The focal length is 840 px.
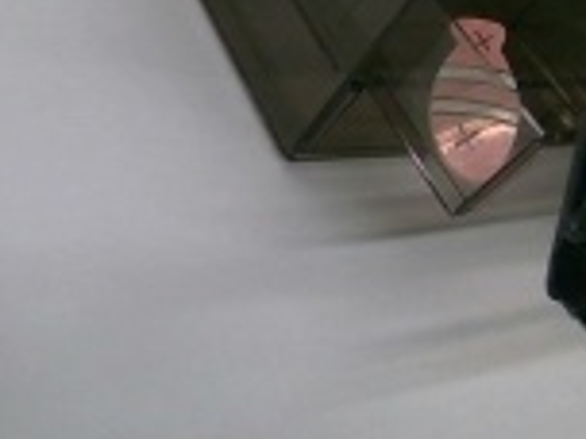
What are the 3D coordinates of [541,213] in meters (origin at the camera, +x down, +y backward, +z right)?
(-0.003, -0.303, 0.080)

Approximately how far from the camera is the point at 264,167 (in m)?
0.249

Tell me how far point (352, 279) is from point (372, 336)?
0.056 ft

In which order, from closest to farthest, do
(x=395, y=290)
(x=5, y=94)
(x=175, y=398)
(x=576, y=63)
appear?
(x=175, y=398) → (x=5, y=94) → (x=395, y=290) → (x=576, y=63)

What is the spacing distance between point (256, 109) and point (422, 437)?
0.342ft

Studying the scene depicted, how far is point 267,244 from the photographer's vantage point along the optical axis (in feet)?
0.762

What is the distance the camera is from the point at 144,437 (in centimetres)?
18.2

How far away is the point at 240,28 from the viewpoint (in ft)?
0.870

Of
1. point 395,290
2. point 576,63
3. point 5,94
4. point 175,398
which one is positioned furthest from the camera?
point 576,63

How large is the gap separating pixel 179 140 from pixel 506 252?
111 millimetres

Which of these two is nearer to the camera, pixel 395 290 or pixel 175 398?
pixel 175 398

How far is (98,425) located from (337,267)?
0.286 ft

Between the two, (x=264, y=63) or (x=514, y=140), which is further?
(x=264, y=63)

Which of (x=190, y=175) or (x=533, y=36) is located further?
(x=533, y=36)

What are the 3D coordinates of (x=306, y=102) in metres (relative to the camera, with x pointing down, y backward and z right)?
(-0.034, -0.243, 0.003)

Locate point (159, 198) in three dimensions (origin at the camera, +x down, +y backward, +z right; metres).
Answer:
(-0.006, -0.222, -0.035)

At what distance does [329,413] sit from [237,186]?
66 mm

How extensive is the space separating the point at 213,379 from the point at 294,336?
28mm

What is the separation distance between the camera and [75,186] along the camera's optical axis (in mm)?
209

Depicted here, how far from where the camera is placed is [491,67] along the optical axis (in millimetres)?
243

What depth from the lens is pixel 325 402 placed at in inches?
8.36

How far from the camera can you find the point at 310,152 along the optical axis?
0.835ft

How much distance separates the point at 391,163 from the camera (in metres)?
0.280
